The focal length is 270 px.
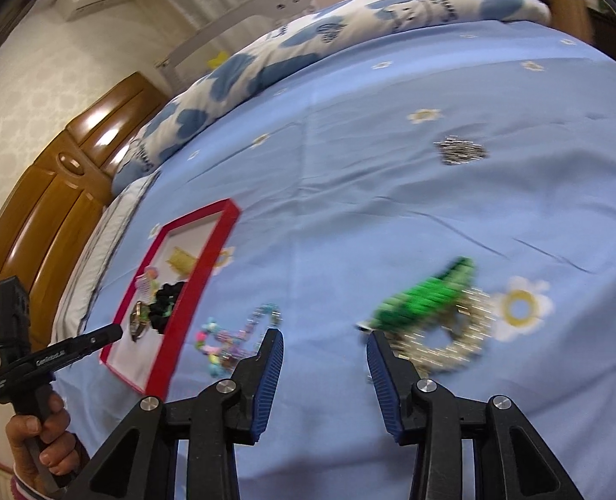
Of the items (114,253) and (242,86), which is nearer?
(114,253)

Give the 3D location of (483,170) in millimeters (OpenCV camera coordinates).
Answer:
(166, -79, 204)

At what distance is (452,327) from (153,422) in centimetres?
16.5

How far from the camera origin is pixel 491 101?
26.4cm

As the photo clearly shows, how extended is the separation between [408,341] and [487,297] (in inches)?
2.44

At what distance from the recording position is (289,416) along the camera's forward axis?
164 millimetres

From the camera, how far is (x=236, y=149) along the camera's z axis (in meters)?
0.559

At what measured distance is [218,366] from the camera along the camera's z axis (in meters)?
0.223

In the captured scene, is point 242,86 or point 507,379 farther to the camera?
point 242,86

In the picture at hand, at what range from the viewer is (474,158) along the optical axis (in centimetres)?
22.7

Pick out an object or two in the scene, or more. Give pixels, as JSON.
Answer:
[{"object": "wooden headboard", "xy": [44, 197]}, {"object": "colourful bead necklace", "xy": [233, 338]}]

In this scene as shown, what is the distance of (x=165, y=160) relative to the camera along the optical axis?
0.933m

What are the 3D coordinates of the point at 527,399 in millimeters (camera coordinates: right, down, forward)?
(122, 81, 91)

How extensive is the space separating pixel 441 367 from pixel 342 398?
2.72 inches

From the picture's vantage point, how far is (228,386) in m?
0.074

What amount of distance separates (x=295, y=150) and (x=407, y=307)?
332mm

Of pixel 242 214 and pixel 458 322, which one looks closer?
pixel 458 322

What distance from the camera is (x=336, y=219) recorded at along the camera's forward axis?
0.264m
